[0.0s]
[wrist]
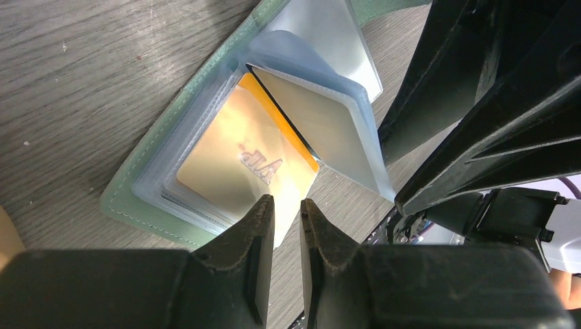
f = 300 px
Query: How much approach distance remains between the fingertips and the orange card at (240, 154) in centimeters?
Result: To be level with the orange card at (240, 154), the gripper must still advance 0.6 centimetres.
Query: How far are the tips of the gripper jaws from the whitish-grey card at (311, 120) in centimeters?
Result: Measured from the fingertips, the whitish-grey card at (311, 120) is 4.6 centimetres away.
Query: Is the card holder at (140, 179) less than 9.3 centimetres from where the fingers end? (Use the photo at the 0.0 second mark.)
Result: Yes
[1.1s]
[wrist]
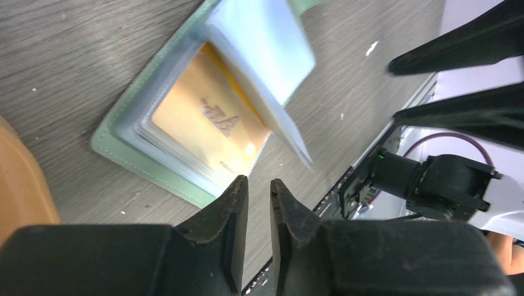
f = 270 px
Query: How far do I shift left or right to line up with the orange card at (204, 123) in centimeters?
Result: The off-center distance of the orange card at (204, 123) from the gripper centerline is 3.0 centimetres left.
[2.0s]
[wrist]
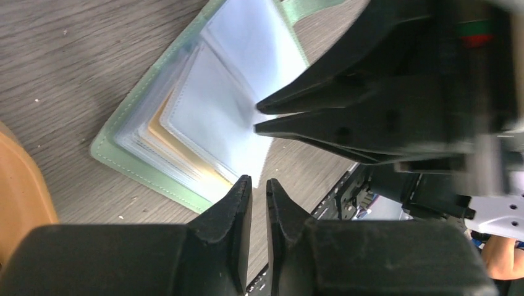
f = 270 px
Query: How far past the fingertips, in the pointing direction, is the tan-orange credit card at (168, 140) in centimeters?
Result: Depth-wise, along the approach, the tan-orange credit card at (168, 140) lies in front of the fingers by 1.4 centimetres.
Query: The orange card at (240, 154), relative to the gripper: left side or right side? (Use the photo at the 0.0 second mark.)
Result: In the photo, the orange card at (240, 154) is found to the left of the gripper.
